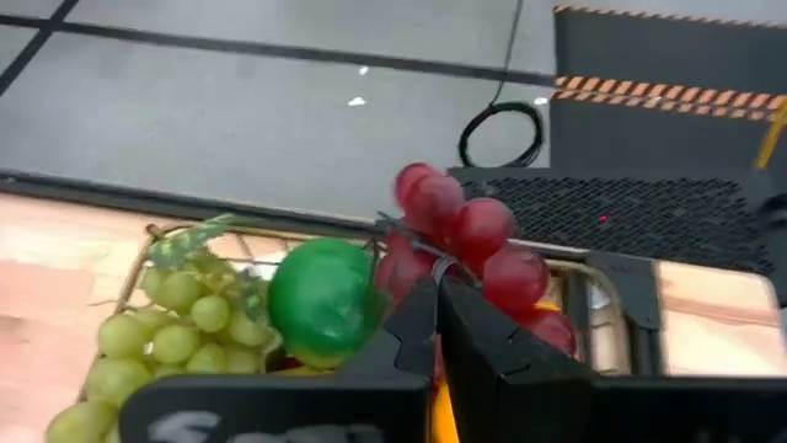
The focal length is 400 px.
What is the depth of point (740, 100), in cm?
157.6
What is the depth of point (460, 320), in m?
0.08
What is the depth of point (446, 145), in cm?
147.0
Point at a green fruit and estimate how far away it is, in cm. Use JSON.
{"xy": [324, 299], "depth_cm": 18.4}
